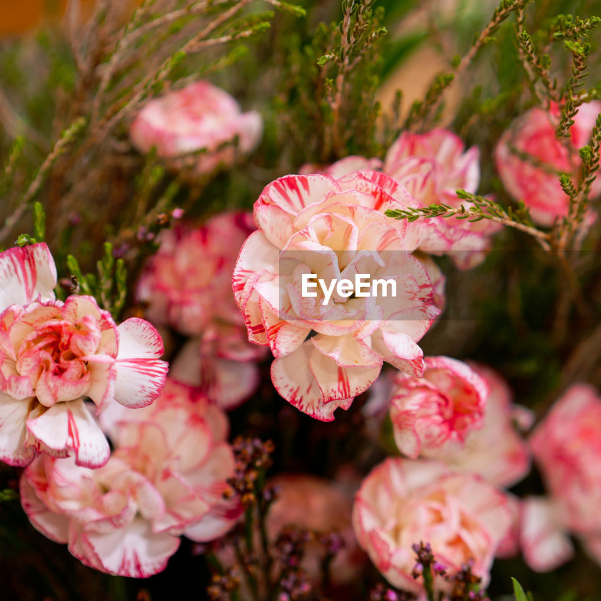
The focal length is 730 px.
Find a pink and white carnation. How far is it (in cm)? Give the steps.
Location: (334, 255)
Edge pixels: (332, 178), (332, 417)
Size in the image = 417 - 178 = 239 px
True size ≈ 4.9 cm
Depth = focal length · true size / size in the image = 730 · 4.9 / 239 = 15.0 cm
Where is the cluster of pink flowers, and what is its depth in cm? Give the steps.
Location: (139, 487)
Edge pixels: (47, 536), (225, 442)
Size in the image = √((225 - 47)² + (536 - 442)²) = 201 px
True size ≈ 4.7 cm
Depth = focal length · true size / size in the image = 730 · 4.7 / 201 = 17.1 cm
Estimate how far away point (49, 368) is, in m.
0.146
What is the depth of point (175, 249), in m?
0.192
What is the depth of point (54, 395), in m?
0.147
